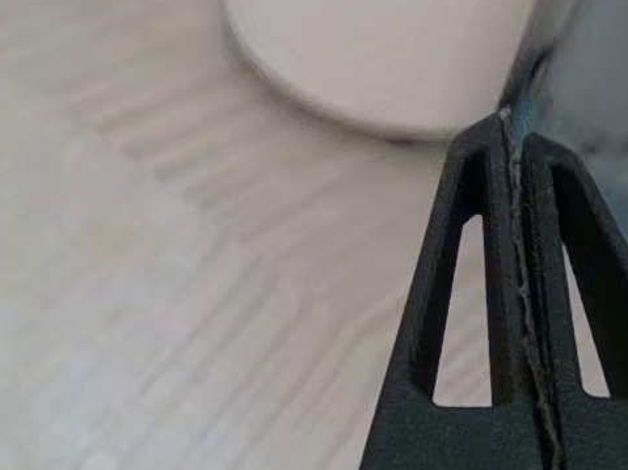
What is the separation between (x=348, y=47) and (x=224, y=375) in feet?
0.549

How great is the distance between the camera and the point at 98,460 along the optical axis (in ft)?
1.153

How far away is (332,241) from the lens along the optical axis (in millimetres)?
428

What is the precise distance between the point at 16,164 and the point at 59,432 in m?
0.146

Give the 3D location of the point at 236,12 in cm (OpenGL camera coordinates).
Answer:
(-4.1, 12.2, -46.8)

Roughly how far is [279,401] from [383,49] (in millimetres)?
173

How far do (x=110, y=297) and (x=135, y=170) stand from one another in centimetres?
7.5

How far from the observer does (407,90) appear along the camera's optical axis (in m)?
0.430

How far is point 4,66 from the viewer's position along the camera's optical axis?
1.562 ft

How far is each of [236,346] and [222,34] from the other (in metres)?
0.209

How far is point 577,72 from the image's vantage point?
40.0 cm

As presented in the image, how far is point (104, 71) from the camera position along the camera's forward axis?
482mm

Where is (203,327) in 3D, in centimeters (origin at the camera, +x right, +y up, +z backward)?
(-4.7, -4.0, -39.3)

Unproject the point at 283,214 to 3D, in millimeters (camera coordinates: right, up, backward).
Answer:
(-14, 11, -436)

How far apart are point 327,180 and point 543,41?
137 millimetres

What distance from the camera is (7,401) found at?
36.3 cm

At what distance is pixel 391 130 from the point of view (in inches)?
17.94

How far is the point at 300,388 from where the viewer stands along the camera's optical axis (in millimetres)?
379
